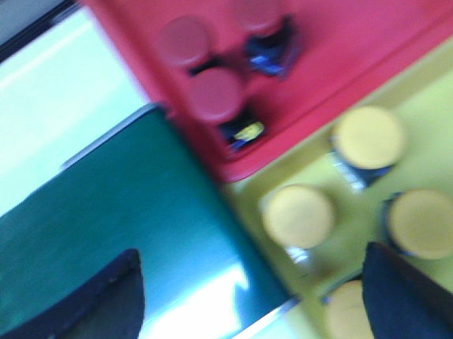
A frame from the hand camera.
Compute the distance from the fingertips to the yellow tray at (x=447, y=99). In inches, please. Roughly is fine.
roughly 10 inches
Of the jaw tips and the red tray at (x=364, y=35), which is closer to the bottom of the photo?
The jaw tips are closer to the bottom edge than the red tray at (x=364, y=35).
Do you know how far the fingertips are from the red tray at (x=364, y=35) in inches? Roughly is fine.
10 inches from the fingertips.
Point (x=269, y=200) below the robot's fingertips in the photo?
No.
